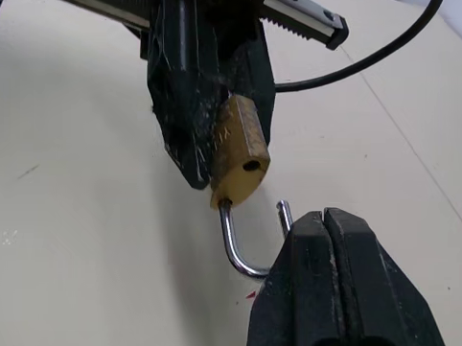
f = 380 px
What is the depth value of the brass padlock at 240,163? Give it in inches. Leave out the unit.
3.8
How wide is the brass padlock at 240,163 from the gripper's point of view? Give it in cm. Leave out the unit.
1.5
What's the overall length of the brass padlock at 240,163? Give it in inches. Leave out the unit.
1.2
